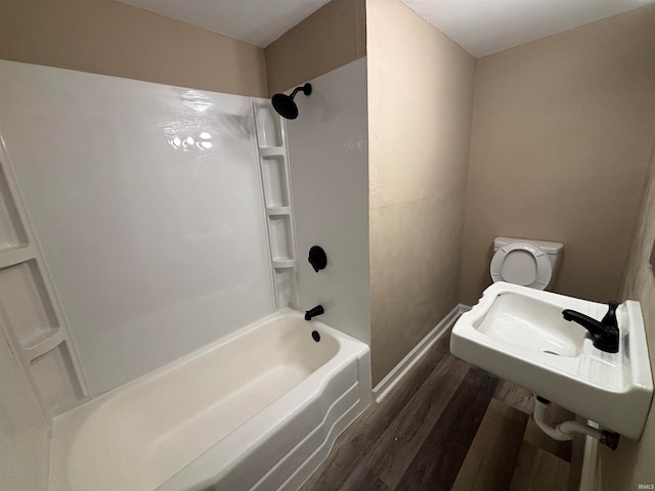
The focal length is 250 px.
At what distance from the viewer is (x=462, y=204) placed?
6.58ft

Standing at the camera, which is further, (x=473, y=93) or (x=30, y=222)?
(x=473, y=93)

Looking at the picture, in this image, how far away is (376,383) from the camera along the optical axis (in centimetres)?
151

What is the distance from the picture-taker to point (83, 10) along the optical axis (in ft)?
3.20

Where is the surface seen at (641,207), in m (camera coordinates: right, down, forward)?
(1.67, -0.20, 1.33)

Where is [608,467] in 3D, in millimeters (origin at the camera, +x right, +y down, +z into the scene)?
(858, 680, 762)

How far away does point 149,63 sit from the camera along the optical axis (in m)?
1.15

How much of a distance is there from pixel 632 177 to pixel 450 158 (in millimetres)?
949

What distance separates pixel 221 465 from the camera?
85 centimetres

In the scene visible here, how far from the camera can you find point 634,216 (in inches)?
56.5

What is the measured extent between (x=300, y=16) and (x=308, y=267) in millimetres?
1323

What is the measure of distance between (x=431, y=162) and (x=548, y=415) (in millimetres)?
1588

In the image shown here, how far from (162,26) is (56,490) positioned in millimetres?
1859

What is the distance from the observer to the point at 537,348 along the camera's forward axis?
1.01 metres

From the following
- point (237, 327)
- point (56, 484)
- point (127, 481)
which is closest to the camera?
point (56, 484)

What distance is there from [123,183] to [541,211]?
2479 mm

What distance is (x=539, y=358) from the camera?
2.41 ft

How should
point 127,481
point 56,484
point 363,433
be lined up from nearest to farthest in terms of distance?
point 56,484, point 127,481, point 363,433

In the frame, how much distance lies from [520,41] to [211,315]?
257 centimetres

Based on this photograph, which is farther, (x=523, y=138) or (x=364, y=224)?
(x=523, y=138)

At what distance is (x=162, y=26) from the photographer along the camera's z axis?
115 cm

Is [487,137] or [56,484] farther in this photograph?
[487,137]

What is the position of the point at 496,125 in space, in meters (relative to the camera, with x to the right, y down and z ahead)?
(1.22, -0.87, 1.80)
